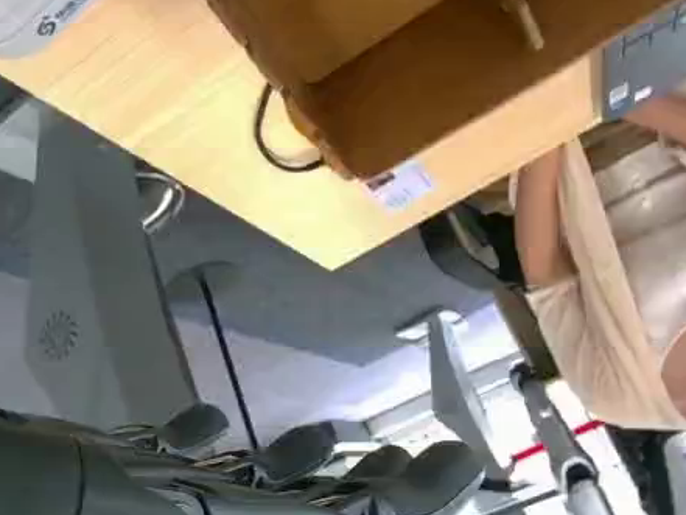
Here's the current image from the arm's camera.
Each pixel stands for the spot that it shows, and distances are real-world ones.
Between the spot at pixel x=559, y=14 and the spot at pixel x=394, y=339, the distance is 3.7 m.
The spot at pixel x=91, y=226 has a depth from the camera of 1.3 m.
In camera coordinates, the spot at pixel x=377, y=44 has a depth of 0.3 m.
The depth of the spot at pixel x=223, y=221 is 2.1 m.
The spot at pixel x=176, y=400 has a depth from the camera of 1.2 m.
